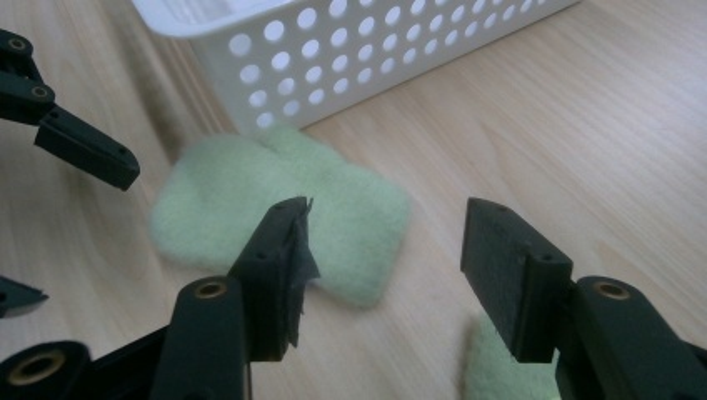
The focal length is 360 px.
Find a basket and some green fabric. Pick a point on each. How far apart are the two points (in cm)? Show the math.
Basket: pixel (300, 57), depth ≈ 16.6 cm
Green fabric: pixel (239, 172), depth ≈ 16.6 cm
Offset in the image plane ≈ 6.0 cm
Depth offset = 16.6 - 16.6 = 0.0 cm
Straight-line distance = √(offset in the image plane² + depth offset²) = √(6.0² + 0.0²) = 6.0 cm
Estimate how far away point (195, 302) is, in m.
0.063
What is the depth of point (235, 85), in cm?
15.9
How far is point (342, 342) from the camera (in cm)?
15.6
